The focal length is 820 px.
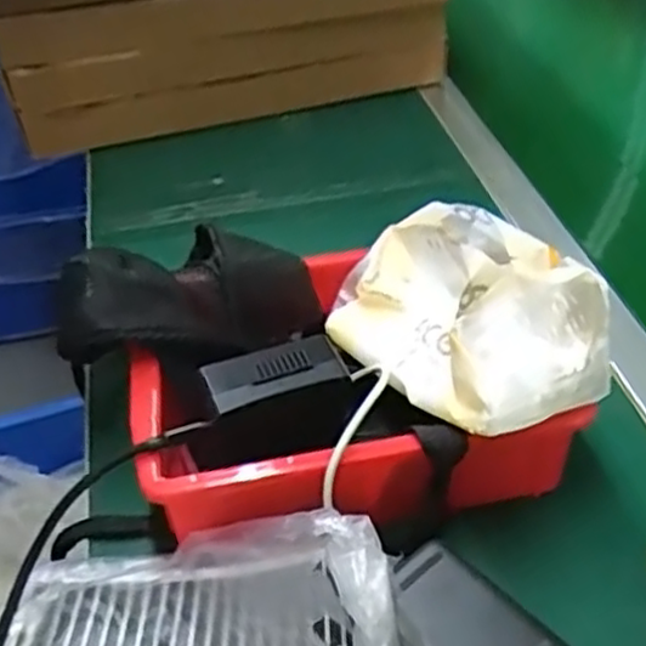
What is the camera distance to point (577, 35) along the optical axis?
1.499 m

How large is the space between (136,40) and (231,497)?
19.88 inches

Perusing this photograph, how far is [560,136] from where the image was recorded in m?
1.569

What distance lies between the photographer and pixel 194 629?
0.407m

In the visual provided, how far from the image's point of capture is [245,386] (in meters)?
0.419

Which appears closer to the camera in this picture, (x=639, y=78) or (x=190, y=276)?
(x=190, y=276)

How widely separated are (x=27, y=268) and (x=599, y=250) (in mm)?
1088

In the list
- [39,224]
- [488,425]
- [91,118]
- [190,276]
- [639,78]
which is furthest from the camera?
[39,224]

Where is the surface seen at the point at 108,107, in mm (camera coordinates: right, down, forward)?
(-204, -205, 791)

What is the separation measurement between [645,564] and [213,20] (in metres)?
0.611

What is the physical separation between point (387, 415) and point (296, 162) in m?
0.436

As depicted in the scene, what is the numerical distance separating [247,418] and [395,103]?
552 mm

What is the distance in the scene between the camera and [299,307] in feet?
1.726

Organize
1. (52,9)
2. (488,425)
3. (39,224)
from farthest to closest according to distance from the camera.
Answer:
(39,224) → (52,9) → (488,425)

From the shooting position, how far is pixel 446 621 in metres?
0.371

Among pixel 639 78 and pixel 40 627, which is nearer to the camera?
pixel 40 627

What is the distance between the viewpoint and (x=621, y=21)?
138.7 cm

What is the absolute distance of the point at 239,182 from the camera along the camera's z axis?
2.517ft

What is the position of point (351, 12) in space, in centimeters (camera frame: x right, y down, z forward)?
(3.0, -32.7, 86.7)

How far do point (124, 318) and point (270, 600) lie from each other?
0.169 m

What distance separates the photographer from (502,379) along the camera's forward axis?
1.330 feet

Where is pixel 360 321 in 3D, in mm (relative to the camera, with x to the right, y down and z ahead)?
(23, -1, 517)

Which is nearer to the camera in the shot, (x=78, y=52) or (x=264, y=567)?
(x=264, y=567)
